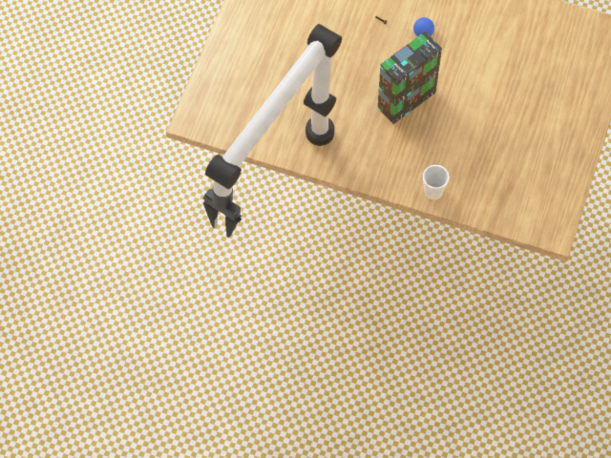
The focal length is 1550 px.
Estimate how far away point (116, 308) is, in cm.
479.1
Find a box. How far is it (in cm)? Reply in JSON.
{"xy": [409, 77], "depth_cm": 382.5}
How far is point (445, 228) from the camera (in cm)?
489.1
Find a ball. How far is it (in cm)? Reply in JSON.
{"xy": [423, 26], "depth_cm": 405.2}
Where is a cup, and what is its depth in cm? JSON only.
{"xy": [434, 181], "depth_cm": 390.9}
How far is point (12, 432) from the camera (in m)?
4.630
